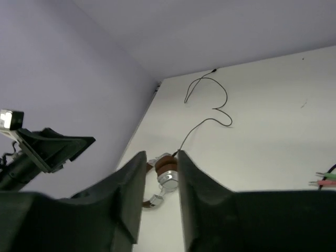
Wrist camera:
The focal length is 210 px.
- camera depth of the spot at (99,57): 34.6 inches.
- the spot at (291,176) camera distance: 17.1 inches.
- extra depth of the spot at (95,55) over the spot at (153,208): 9.3 inches.
